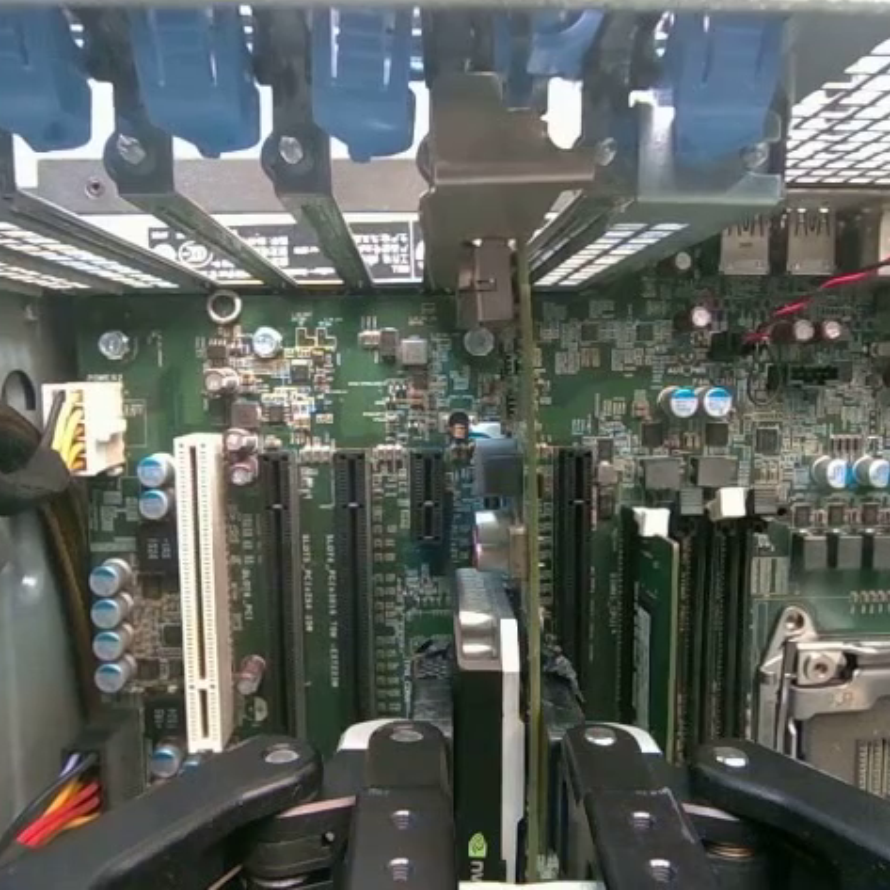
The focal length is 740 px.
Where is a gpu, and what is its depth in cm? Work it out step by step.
Position in the image: (486, 710)
Edge pixels: (454, 725), (524, 725)
Apparent size = 524 - 454 = 70 px
Physical size ≈ 1.2 cm
Distance from the camera = focal length · physical size / apparent size = 740 · 1.2 / 70 = 12.7 cm
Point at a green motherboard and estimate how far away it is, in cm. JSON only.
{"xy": [736, 493], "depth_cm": 19.6}
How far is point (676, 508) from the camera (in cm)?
19.7
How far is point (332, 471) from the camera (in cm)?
20.8
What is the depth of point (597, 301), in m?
0.21
